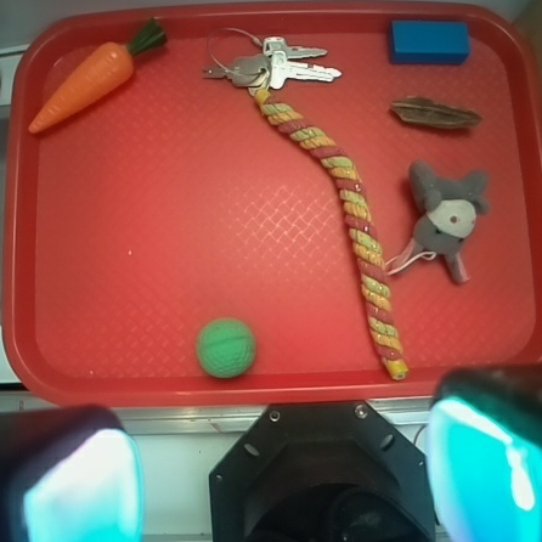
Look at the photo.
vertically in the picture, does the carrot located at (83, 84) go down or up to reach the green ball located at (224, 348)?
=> down
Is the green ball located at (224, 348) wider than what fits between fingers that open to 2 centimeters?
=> yep
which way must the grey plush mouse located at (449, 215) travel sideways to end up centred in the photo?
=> left
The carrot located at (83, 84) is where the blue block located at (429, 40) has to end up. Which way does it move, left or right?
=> left
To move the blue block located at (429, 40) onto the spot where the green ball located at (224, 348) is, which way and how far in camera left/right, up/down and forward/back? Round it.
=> left: 15 centimeters; down: 22 centimeters; back: 5 centimeters
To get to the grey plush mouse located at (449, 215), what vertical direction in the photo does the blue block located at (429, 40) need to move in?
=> down
